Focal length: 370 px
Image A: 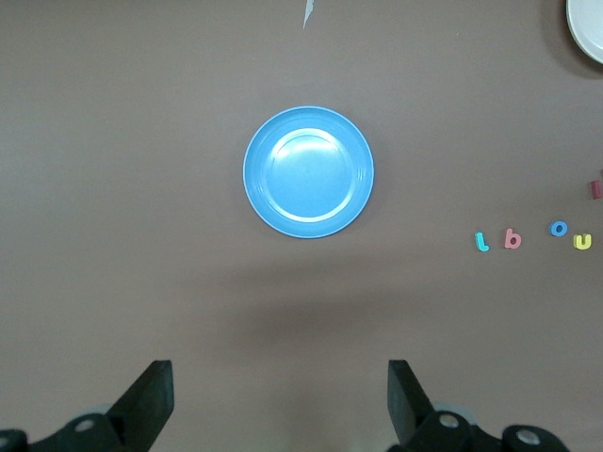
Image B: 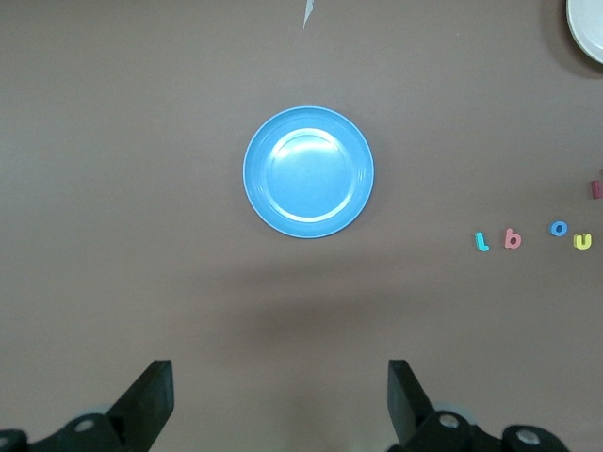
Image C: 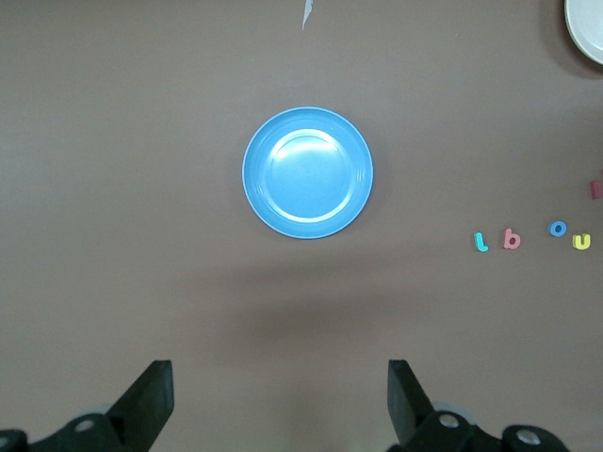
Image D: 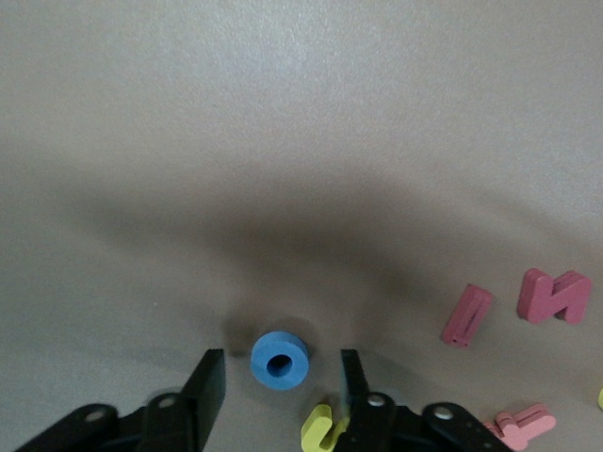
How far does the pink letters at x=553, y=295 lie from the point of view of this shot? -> Approximately 15.0 centimetres.
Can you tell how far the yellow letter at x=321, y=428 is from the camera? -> Approximately 16.5 centimetres.
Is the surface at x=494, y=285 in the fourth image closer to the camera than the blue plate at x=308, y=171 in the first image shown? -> Yes.
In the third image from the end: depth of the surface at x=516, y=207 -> Approximately 57.6 centimetres.
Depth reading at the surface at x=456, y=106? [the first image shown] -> Approximately 55.5 centimetres.
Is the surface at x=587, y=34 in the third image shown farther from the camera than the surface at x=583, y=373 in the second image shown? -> No.
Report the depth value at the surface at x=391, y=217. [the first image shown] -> Approximately 58.1 centimetres.
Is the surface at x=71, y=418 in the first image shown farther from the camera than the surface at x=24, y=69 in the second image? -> Yes.
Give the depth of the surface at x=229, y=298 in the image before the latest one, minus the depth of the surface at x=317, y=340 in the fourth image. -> 44.4 centimetres.
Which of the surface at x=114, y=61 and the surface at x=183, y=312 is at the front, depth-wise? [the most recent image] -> The surface at x=114, y=61.
